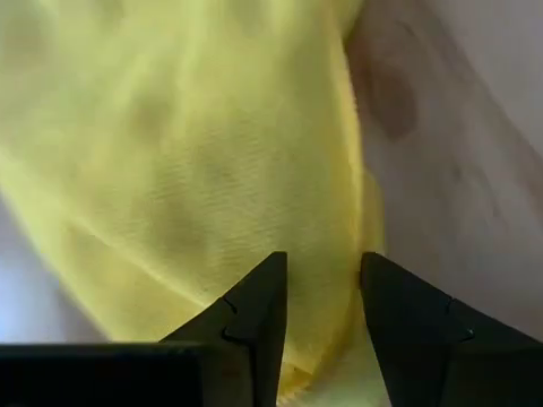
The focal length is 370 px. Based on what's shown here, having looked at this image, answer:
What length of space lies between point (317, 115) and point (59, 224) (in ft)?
0.36

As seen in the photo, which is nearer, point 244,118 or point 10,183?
point 244,118

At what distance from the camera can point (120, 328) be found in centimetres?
13.6

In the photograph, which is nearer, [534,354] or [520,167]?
[534,354]

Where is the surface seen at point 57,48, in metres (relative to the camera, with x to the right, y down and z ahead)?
(-0.094, -0.068, 0.166)

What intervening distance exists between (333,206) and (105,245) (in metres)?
0.09

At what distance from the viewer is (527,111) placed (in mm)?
112

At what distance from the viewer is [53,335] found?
0.480 feet

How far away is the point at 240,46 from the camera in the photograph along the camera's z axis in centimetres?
13.2

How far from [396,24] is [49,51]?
0.485 feet

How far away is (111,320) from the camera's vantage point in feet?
0.45

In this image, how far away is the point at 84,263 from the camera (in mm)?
144

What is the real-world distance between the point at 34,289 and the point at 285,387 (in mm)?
110

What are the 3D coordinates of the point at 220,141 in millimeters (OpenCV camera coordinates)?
(-18, -22, 130)

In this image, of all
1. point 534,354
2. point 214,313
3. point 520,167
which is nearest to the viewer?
point 534,354

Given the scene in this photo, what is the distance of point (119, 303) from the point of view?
0.451ft

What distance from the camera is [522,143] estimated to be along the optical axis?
0.365 ft

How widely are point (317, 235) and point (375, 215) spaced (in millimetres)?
20

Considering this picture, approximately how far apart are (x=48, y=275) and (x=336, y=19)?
0.485ft

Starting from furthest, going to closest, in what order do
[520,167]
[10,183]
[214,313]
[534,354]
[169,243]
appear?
[10,183] → [169,243] → [520,167] → [214,313] → [534,354]

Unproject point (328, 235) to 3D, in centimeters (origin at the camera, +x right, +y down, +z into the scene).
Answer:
(1.8, 1.0, 11.5)

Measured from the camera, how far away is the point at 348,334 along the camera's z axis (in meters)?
0.11

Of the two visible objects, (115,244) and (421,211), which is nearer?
(421,211)

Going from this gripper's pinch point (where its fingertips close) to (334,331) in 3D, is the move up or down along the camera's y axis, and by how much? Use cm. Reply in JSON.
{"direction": "down", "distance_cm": 1.9}

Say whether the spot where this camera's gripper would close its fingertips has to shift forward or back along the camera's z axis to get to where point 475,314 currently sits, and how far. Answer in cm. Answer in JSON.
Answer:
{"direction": "back", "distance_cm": 4.3}

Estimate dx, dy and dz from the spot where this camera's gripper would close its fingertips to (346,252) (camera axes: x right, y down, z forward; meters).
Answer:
(0.006, -0.005, 0.004)

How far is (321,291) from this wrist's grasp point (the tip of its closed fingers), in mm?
8
